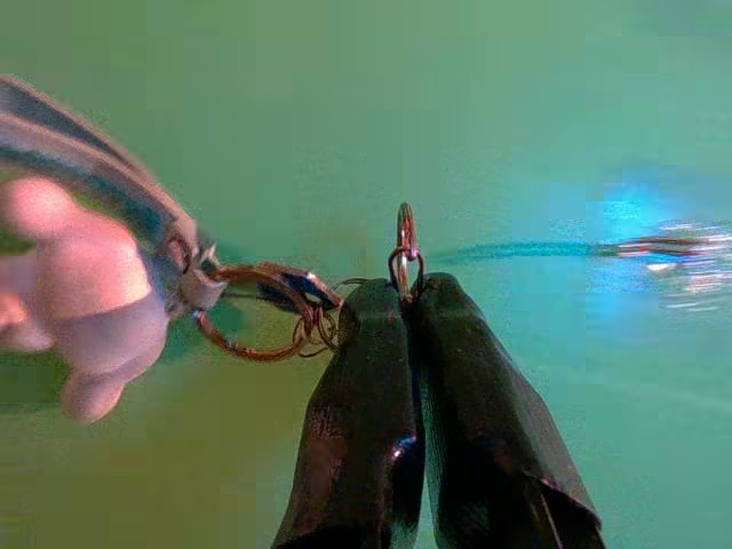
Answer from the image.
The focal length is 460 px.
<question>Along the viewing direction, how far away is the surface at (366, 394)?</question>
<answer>6.4 cm</answer>
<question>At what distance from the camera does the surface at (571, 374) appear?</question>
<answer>13.0 cm</answer>
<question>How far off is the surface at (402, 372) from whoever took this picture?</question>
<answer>6.7 cm</answer>
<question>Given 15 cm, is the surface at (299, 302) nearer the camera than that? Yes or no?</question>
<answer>yes</answer>
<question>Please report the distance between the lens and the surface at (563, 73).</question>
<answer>13.5 cm</answer>
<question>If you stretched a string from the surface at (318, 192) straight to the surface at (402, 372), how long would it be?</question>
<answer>6.6 cm</answer>
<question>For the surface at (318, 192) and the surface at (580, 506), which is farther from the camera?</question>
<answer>the surface at (318, 192)</answer>
